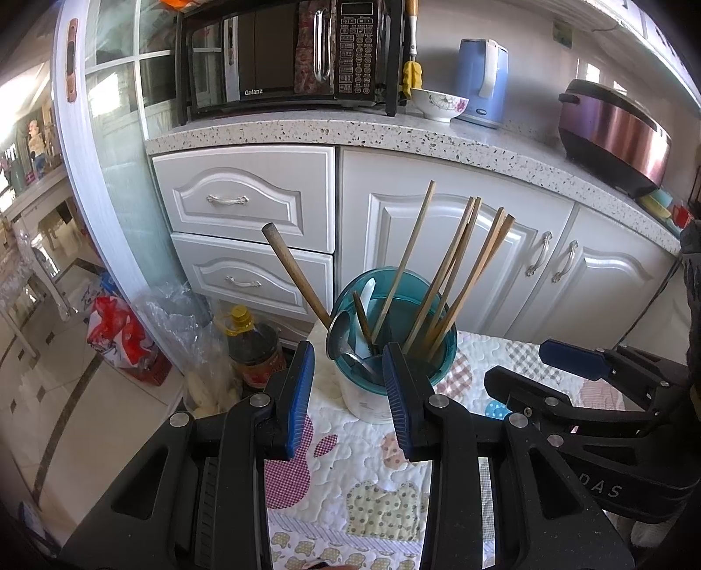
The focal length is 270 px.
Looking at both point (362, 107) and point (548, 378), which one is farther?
point (362, 107)

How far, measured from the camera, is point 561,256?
41.5 cm

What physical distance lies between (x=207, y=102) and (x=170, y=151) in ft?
0.504

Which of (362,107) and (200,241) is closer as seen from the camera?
(362,107)

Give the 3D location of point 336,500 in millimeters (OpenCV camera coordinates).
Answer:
(-10, 223, 217)

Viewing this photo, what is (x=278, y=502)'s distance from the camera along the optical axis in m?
0.211

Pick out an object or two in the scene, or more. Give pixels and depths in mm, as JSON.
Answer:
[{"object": "wooden handle", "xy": [295, 273], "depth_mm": 183}]

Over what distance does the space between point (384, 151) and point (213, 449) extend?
43.2cm

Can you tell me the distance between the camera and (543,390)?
0.095 m

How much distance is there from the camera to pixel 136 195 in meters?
0.494

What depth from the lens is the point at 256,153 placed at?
421 millimetres

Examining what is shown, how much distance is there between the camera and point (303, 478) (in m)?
0.235

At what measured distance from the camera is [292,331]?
2.535ft

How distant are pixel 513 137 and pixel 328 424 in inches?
27.49

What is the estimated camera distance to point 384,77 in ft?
1.230

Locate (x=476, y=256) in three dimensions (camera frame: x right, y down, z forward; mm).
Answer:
(249, -58, 477)

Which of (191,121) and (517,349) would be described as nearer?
(517,349)

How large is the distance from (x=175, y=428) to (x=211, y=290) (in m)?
0.724
